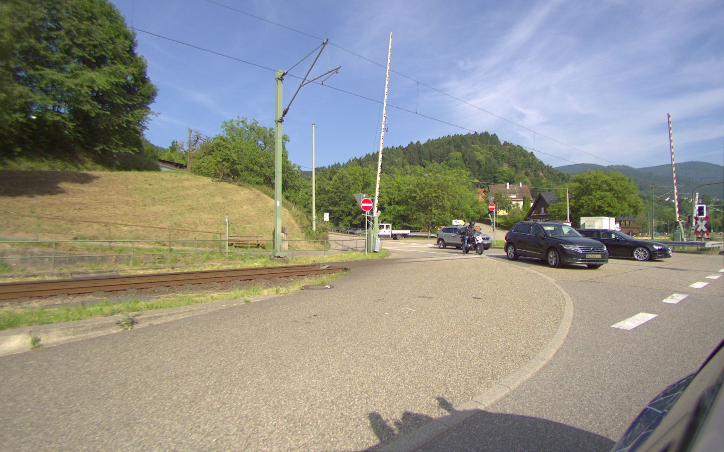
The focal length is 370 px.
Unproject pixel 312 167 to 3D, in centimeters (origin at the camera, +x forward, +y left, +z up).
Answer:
(2687, 318, 377)

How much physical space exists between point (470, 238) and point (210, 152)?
2923 cm

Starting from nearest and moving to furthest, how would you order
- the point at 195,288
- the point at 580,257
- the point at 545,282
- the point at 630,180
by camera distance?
1. the point at 195,288
2. the point at 545,282
3. the point at 580,257
4. the point at 630,180

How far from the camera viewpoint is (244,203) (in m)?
29.3

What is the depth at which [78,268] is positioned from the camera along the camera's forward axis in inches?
497

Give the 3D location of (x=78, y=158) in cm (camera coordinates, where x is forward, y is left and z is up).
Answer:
(2998, 2231, 489)

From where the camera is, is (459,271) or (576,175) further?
(576,175)

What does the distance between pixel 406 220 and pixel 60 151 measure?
50.2 metres

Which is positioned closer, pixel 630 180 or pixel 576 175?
pixel 630 180

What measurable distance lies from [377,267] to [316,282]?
3.03 m

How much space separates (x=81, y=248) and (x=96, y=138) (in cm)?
2190

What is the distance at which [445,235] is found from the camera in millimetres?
26705

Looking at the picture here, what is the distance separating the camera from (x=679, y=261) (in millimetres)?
16191

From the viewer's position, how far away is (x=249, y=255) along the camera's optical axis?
1710cm

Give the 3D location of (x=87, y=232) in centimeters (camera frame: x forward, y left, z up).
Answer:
(1594, 1148, -44)

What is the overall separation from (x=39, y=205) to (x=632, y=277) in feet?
76.0

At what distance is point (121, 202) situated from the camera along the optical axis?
20798mm

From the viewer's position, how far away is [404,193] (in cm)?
6585

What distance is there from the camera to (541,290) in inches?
331

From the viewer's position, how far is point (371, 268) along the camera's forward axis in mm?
11605

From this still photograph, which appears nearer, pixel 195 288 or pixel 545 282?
pixel 195 288

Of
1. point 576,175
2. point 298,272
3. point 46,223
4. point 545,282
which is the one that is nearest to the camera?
point 545,282

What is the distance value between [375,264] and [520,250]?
6.69 meters
